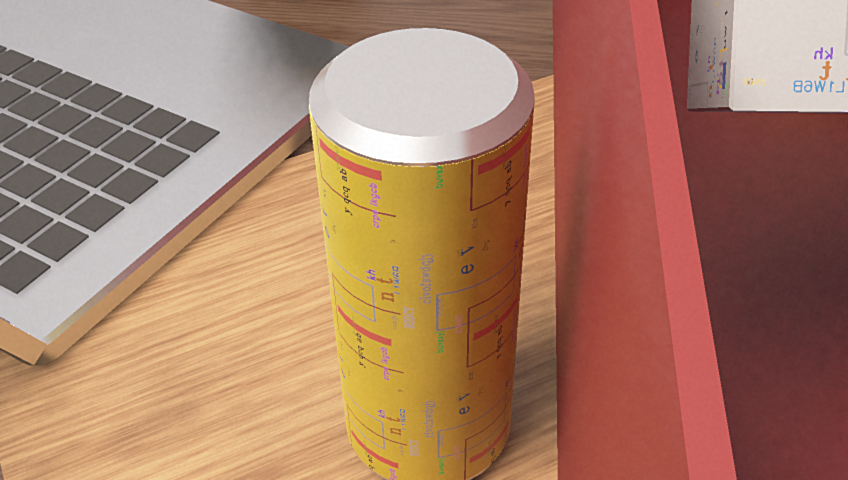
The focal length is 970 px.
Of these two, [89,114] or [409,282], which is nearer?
[409,282]

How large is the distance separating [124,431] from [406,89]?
165 millimetres

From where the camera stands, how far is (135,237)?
0.369 metres

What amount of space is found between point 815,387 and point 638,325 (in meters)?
0.203

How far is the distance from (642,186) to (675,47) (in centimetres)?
34.8

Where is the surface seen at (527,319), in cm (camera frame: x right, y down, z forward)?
(3.7, 2.9, 35.1)

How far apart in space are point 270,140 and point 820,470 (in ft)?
0.806

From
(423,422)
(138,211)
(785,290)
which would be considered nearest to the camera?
(423,422)

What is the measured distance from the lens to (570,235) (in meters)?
0.300

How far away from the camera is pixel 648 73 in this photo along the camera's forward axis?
163 mm

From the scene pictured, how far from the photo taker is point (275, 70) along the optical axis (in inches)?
17.77

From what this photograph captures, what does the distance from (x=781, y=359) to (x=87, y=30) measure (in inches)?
13.94

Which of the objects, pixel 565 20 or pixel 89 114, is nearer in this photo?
pixel 565 20

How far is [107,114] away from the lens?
42.6 cm

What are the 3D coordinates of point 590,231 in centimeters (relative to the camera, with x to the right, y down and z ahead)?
(4.0, -0.2, 23.4)

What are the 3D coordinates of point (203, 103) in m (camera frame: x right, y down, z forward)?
(-0.098, -0.061, 0.433)

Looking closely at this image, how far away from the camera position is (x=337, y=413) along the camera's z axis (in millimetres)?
322

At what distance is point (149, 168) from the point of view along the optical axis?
1.306 ft

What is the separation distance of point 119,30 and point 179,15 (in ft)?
0.100

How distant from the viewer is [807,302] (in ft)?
1.153

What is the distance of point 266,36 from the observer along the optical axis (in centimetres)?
47.4

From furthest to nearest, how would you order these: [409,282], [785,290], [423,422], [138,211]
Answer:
[138,211], [785,290], [423,422], [409,282]
